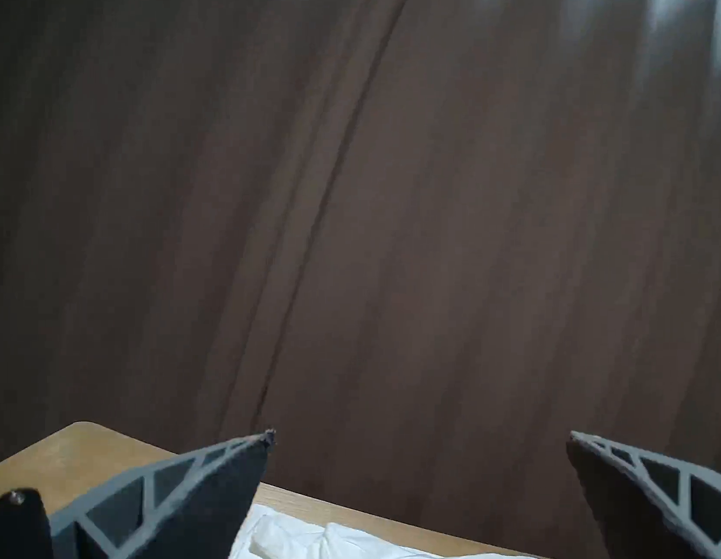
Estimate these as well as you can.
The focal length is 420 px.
Judge whether the surface at [278, 244] lies more than 80 inches away from the camera. Write 1 for yes and 0 for no. -> 0
Distance from the surface at [655, 65] to the surface at [476, 204] in inches? Leave out the unit. -> 25.1
How far is the surface at [456, 154] located from the surface at [598, 399] in inches? Leave out the unit. -> 27.4
